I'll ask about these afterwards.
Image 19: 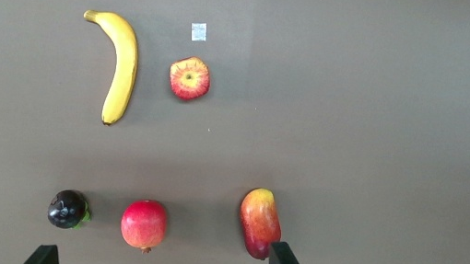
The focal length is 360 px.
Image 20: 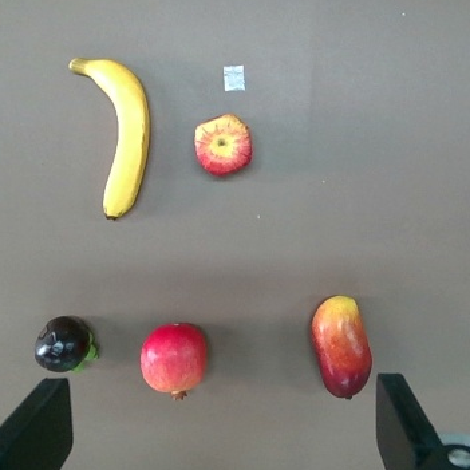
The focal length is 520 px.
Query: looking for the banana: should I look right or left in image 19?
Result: left
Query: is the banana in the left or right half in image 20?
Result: left
